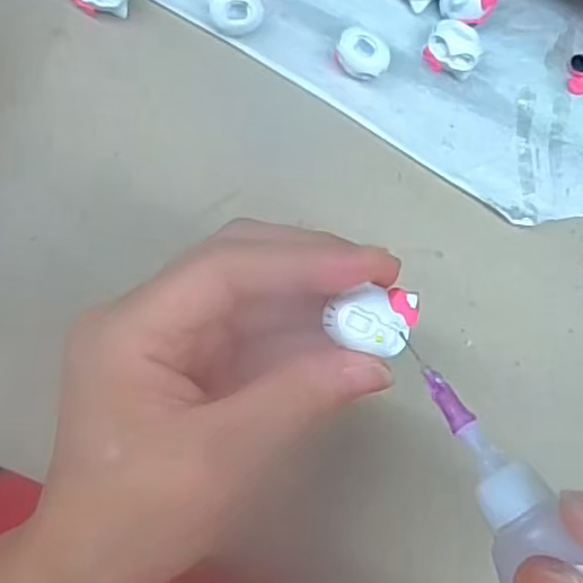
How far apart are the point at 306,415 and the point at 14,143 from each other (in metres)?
0.203

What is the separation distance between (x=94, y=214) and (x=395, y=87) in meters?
0.154

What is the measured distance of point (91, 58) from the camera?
319 millimetres

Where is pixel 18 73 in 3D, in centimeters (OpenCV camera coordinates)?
(-12.3, -9.9, 31.7)

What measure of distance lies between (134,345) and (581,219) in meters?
0.244

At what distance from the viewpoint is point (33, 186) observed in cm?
30.9

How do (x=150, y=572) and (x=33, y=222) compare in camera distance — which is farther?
(x=33, y=222)

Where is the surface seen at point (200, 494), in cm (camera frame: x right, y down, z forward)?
(-2.4, 5.3, 17.9)

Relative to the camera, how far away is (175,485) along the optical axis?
17.8cm

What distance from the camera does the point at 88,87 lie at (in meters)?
0.317

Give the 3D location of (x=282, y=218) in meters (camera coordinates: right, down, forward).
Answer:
(-0.004, -0.035, 0.320)

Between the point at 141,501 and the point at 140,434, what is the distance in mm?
17

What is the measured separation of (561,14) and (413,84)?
82 mm

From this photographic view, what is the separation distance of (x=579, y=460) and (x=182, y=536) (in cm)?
21.4

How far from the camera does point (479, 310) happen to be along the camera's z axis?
32.1cm

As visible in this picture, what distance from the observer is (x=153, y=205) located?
0.314 m

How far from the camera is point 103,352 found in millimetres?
177

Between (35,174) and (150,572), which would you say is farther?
(35,174)

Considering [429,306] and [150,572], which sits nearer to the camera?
[150,572]

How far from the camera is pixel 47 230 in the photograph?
30.7cm

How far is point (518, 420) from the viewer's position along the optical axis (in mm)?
316
